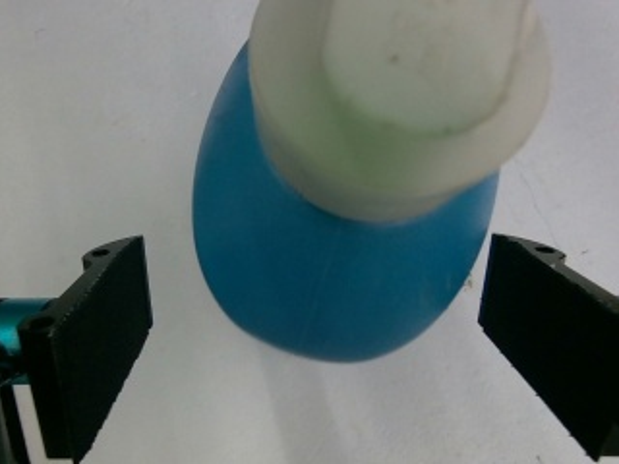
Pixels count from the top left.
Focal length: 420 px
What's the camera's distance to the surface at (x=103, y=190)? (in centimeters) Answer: 22.7 cm.
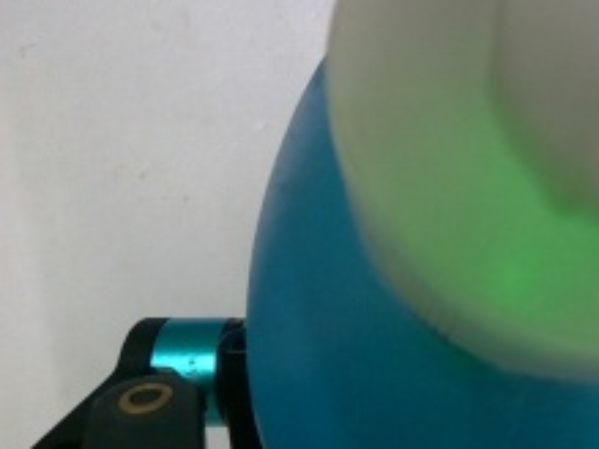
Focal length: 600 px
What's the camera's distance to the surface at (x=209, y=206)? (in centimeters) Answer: 24.0 cm.
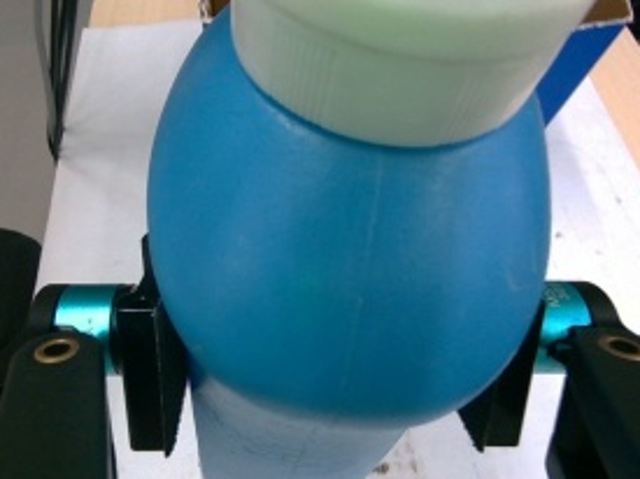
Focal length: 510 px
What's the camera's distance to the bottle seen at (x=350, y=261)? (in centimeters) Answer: 5.0 cm.
